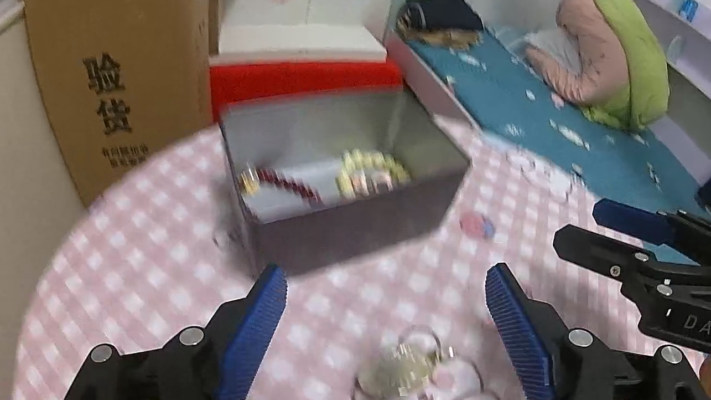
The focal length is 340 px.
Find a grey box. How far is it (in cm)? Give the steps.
Location: (296, 136)
Edges: (337, 92), (361, 254)
Apparent size = √((361 - 337)² + (254 - 92)²) = 164 px
True size ≈ 11.5 cm
Distance from the camera = focal length · true size / apparent size = 340 · 11.5 / 164 = 23.8 cm
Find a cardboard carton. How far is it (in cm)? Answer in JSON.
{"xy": [118, 21], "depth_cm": 49.3}
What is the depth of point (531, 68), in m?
1.48
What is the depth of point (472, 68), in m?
1.27
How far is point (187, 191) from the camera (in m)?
0.23
